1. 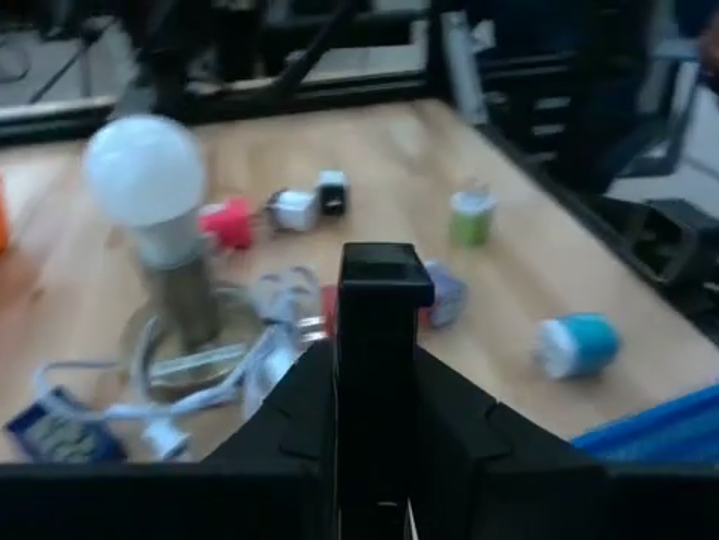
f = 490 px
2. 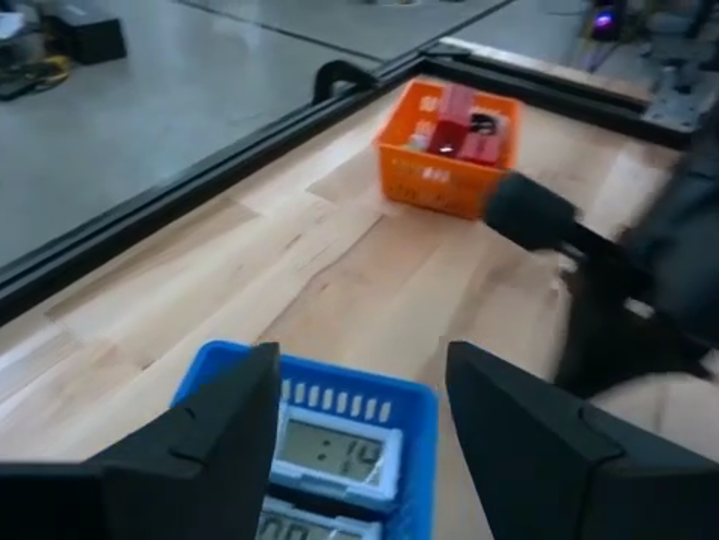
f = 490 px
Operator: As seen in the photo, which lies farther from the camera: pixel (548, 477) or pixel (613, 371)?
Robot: pixel (613, 371)
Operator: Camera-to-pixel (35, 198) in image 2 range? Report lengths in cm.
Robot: 171.6
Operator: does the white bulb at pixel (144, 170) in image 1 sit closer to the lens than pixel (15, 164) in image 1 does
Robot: Yes.
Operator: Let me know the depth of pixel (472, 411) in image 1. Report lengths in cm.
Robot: 7.3
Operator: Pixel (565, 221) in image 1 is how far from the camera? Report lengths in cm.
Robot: 42.7
